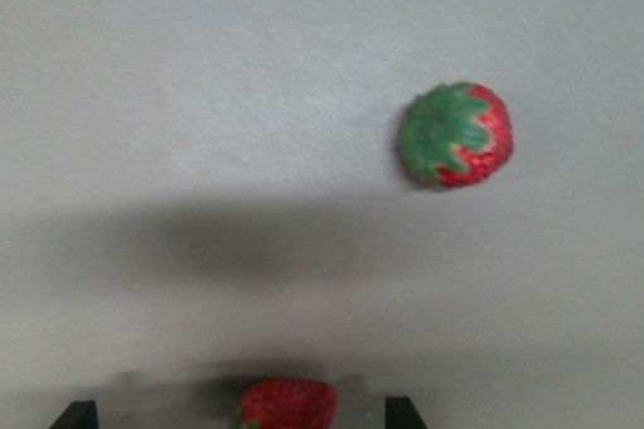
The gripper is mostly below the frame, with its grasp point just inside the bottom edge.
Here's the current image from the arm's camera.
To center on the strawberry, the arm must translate right.
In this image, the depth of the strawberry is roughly 15 cm.
